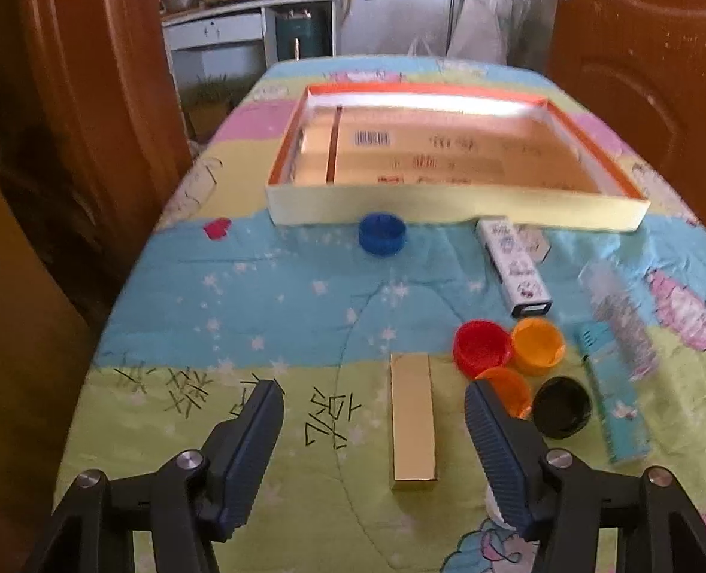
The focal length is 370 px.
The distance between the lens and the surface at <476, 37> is 47.5 inches.
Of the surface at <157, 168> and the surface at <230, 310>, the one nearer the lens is the surface at <230, 310>.
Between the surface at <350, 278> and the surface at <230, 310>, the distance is 2.9 inches.
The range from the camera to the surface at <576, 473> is 2.4 inches.
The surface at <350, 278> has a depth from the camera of 8.6 inches.
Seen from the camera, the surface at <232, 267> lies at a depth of 8.9 inches.
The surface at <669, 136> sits 19.1 inches from the camera.
